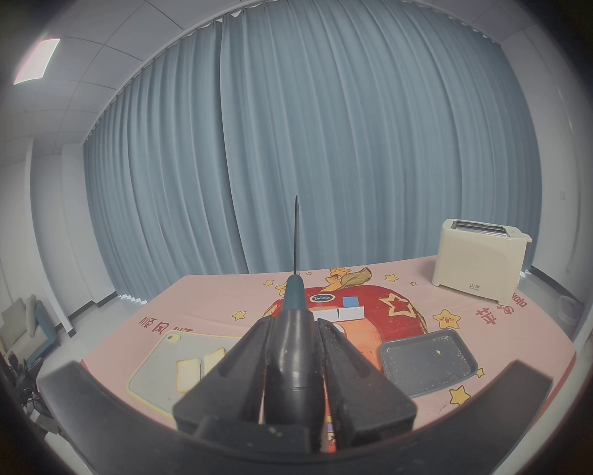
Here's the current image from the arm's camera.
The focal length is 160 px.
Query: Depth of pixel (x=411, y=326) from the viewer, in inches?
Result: approximately 10 in
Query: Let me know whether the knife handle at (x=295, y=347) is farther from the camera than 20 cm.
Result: no
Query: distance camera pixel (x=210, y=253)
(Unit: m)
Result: approximately 1.19 m
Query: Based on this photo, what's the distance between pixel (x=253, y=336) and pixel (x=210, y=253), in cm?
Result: approximately 131 cm
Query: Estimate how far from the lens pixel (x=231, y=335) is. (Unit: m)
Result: approximately 0.31 m
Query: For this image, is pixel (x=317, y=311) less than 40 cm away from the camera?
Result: yes
